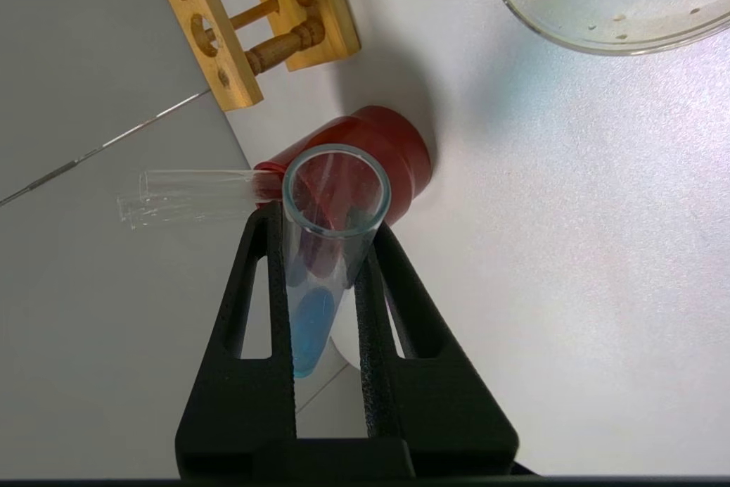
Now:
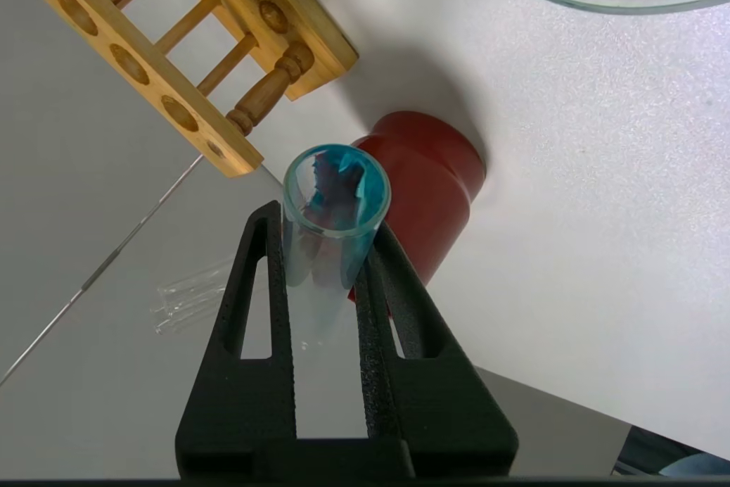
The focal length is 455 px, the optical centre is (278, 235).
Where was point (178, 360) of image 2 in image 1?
[101, 286]
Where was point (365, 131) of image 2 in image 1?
[341, 114]
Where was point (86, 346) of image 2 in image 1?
[14, 245]
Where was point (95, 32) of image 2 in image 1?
out of view
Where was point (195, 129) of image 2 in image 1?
[212, 54]
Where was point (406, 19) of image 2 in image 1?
[410, 26]
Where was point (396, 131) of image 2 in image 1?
[372, 119]
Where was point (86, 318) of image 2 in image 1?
[23, 217]
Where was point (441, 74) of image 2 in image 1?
[422, 82]
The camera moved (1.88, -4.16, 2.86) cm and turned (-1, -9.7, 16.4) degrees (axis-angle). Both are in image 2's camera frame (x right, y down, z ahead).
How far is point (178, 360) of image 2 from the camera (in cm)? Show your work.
Match in image 1: (101, 286)
Lens distortion: small
With the camera's turn undone = (101, 286) rotated by (1, 9.7, -16.4) degrees = (203, 311)
Disparity in y = 311 − 360 = -49 px
Pixels from centre = 311 − 235 = 76 px
Depth = (focal length × move down − pixels from centre × move ahead) / disparity = (455 × (-4.16) − 76 × 2.86) / (-49) = (-1892.8 − 217.36) / (-49) = -2110.16 / (-49) = 43.1 cm
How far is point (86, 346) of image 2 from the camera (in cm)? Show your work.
Match in image 1: (14, 245)
Lens distortion: small
With the camera's turn undone = (14, 245) rotated by (1, 9.7, -16.4) degrees = (119, 295)
Disparity in y = 295 − 346 = -51 px
Pixels from centre = 295 − 235 = 60 px
Depth = (focal length × move down − pixels from centre × move ahead) / disparity = (455 × (-4.16) − 60 × 2.86) / (-51) = (-1892.8 − 171.6) / (-51) = -2064.4 / (-51) = 40.5 cm
